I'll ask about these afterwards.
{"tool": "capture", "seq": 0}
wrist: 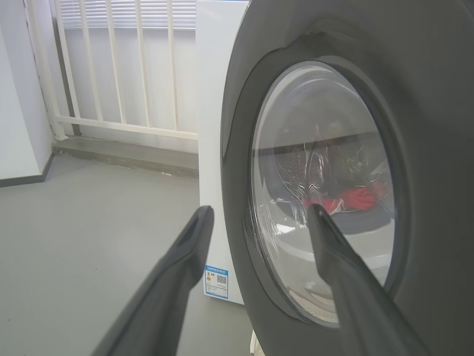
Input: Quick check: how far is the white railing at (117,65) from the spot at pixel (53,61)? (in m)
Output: 0.367 m.
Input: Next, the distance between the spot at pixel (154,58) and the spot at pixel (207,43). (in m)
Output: 0.798 m.
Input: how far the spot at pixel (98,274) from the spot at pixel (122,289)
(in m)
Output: 0.117 m.
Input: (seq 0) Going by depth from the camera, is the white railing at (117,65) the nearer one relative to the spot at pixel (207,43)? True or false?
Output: False.
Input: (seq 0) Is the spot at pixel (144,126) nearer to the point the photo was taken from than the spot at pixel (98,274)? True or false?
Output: False.
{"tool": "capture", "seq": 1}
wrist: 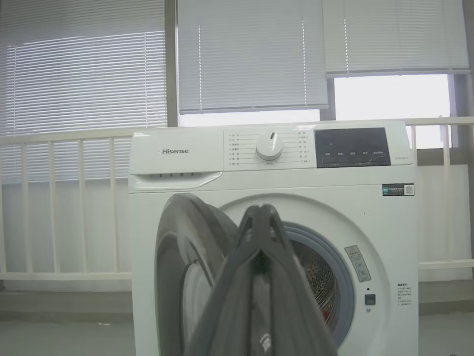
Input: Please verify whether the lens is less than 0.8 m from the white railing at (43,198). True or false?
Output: False.
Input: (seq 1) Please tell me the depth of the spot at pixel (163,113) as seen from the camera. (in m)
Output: 1.307 m.
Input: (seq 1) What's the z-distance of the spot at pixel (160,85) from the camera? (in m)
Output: 1.300 m.
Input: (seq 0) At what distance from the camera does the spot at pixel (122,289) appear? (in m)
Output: 0.741 m.
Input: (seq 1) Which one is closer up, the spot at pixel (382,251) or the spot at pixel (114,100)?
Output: The spot at pixel (382,251).
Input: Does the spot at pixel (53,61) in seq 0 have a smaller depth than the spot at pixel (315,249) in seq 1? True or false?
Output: False.
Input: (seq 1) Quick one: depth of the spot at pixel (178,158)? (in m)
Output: 0.516 m.
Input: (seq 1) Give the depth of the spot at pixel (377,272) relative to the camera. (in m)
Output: 0.478 m.
